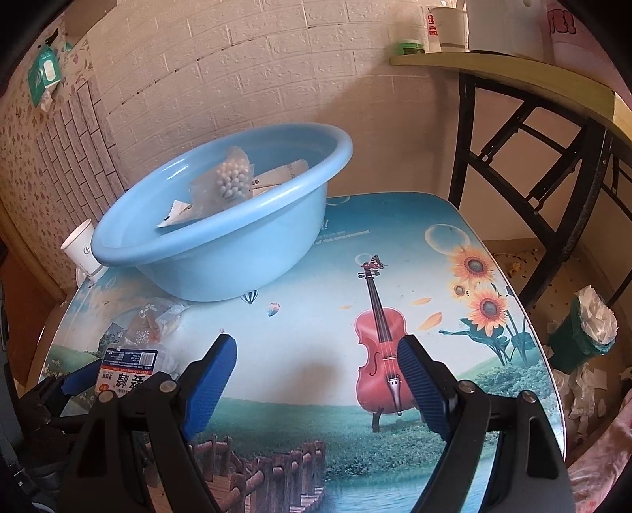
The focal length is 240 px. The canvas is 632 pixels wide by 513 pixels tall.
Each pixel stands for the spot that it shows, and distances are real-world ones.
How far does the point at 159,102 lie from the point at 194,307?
0.69 metres

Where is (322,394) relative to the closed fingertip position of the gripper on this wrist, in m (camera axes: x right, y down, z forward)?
(0.003, 0.038, 0.005)

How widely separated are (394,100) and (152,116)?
2.315ft

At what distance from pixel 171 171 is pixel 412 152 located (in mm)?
629

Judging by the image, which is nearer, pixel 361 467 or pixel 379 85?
pixel 361 467

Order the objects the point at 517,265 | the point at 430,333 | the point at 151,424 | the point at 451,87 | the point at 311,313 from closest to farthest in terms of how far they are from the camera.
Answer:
the point at 151,424 → the point at 430,333 → the point at 311,313 → the point at 451,87 → the point at 517,265

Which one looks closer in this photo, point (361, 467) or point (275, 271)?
point (361, 467)

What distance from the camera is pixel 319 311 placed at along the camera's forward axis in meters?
0.18

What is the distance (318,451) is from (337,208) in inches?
9.59

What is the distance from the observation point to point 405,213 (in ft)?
0.83

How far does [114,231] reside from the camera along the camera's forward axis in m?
0.17

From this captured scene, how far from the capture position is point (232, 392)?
14.0 cm

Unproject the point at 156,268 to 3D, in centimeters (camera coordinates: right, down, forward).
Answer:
(-10.9, -0.2, 13.8)

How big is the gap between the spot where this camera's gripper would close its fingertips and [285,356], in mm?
41

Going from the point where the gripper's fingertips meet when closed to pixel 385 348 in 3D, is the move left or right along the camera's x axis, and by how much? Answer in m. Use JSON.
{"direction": "right", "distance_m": 0.044}

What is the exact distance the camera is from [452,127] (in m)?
0.53

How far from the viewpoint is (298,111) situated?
1.768ft

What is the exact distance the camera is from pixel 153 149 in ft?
1.89

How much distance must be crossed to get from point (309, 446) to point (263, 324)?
0.315 feet

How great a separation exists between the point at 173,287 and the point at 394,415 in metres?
0.18

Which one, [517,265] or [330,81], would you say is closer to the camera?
[330,81]

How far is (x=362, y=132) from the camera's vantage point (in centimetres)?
57.9

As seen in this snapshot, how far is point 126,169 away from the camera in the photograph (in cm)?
61.1

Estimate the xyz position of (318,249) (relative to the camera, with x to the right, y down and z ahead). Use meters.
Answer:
(0.002, -0.020, 0.229)

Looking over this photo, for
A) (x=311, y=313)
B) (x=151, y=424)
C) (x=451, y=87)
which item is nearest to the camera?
(x=151, y=424)

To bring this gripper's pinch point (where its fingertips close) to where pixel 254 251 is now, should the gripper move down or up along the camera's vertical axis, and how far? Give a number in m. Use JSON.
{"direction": "up", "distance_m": 0.049}

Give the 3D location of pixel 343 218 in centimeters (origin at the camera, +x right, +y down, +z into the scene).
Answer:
(2.9, -5.8, 26.1)
